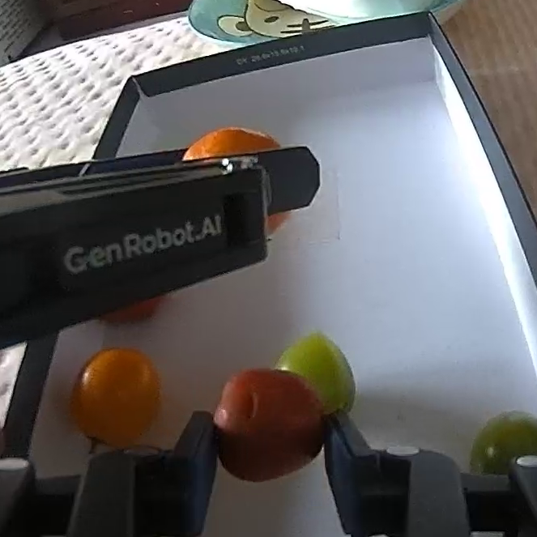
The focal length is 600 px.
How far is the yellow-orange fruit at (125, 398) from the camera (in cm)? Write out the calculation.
Actual size: about 3.1 cm
Edge pixels: (71, 394), (161, 401)
Apparent size = sqrt((161 - 71)^2 + (401 - 394)^2) = 90 px
Distance = focal length * actual size / apparent size = 600 * 3.1 / 90 = 20.7 cm
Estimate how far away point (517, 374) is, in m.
0.188
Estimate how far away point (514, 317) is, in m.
0.204
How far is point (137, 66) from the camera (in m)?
0.429
